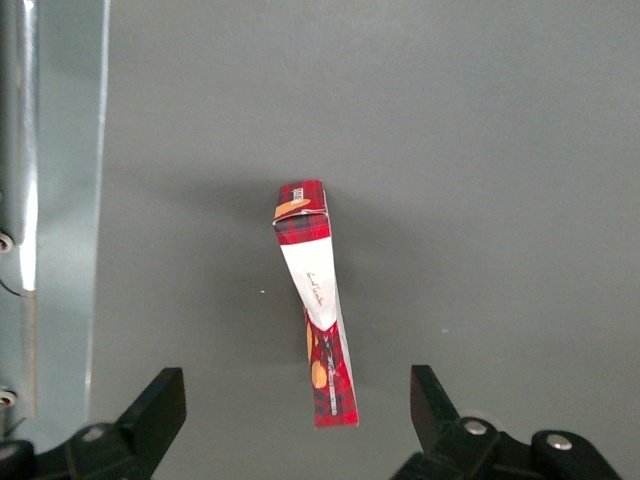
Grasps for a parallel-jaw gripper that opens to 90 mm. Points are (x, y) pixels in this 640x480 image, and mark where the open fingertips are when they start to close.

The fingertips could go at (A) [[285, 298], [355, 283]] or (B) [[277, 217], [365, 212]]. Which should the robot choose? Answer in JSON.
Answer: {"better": "A", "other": "off_balance"}

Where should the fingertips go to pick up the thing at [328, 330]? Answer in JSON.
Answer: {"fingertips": [[297, 321], [350, 314]]}

